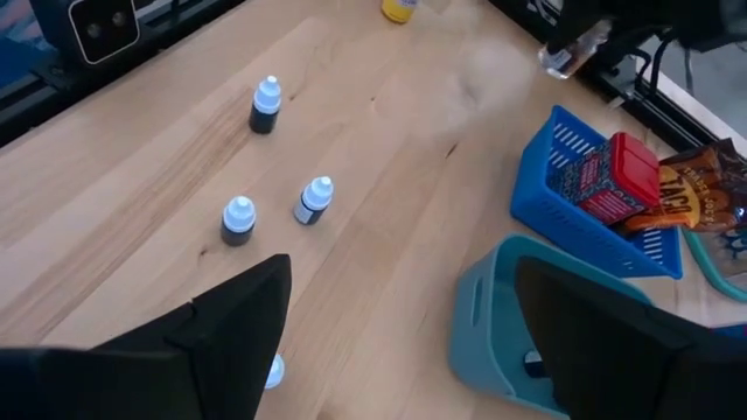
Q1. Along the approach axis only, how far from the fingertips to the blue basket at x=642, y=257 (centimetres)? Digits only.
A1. 17.3

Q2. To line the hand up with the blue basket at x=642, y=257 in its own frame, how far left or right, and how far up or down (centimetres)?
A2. right 20.7 and down 8.8

